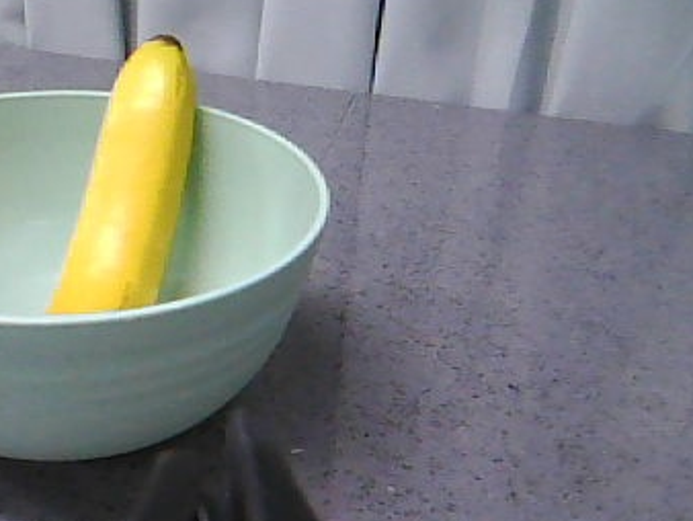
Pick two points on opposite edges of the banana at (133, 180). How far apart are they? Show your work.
True size ≈ 4.0 cm
Endpoints: (91, 169), (182, 194)
Size in pixels = √((182 − 91)² + (194 − 169)²) = 94 px
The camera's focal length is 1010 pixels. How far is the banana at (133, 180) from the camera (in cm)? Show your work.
Distance = focal length × true size ÷ size in pixels = 1010 × 4.0 ÷ 94 = 43.0 cm
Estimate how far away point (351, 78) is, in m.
0.773
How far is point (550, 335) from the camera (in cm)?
47.9
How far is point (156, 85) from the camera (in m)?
0.429
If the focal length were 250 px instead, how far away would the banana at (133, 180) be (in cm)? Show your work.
Distance = focal length × true size ÷ size in pixels = 250 × 4.0 ÷ 94 = 10.6 cm
